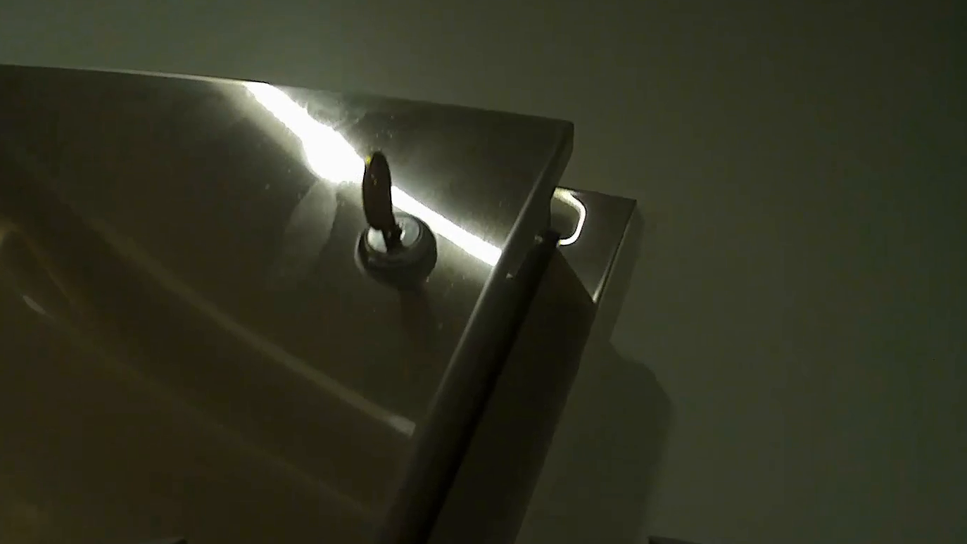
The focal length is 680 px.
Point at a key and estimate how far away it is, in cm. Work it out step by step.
Position in the image: (376, 193)
Endpoints: (370, 155), (385, 240)
Size in pixels = sqrt((385 - 370)^2 + (240 - 155)^2) = 86 px
Real size ≈ 2.4 cm
Distance from the camera = focal length * real size / size in pixels = 680 * 2.4 / 86 = 19.0 cm
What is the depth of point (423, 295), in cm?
18.7
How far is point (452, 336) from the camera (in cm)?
17.8
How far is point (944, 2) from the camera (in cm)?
33.8
